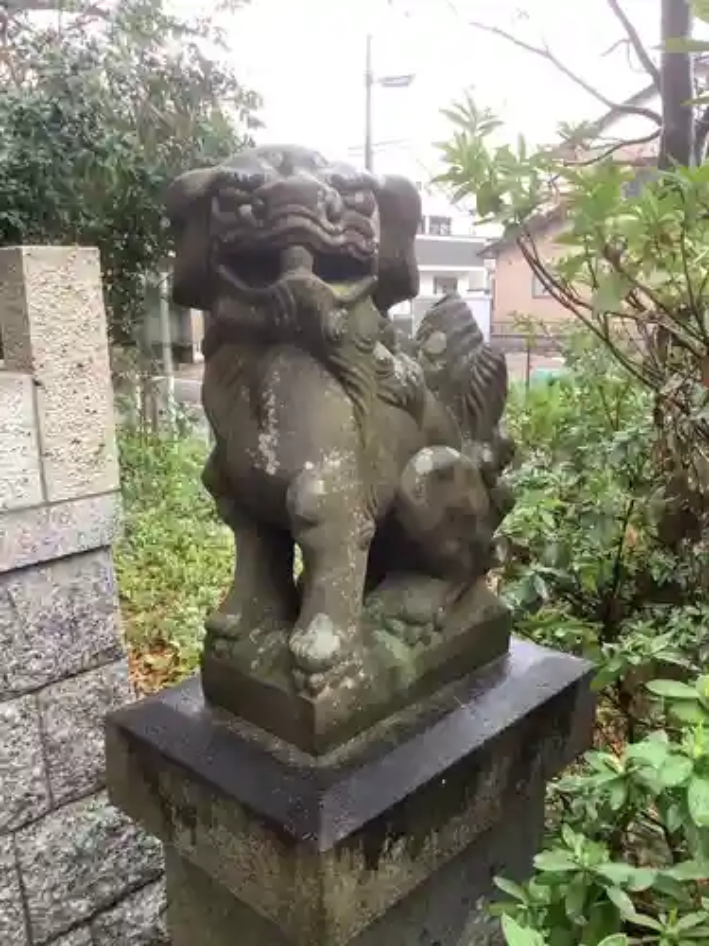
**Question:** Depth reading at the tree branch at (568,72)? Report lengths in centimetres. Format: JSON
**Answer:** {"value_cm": 487}

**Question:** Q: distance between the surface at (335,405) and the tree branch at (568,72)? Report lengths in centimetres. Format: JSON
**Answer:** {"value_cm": 227}

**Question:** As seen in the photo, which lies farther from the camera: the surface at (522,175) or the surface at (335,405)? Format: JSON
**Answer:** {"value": "surface at (522,175)"}

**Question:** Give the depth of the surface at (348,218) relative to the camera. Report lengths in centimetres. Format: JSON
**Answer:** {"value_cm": 322}

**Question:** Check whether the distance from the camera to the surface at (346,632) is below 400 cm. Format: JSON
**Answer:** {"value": true}

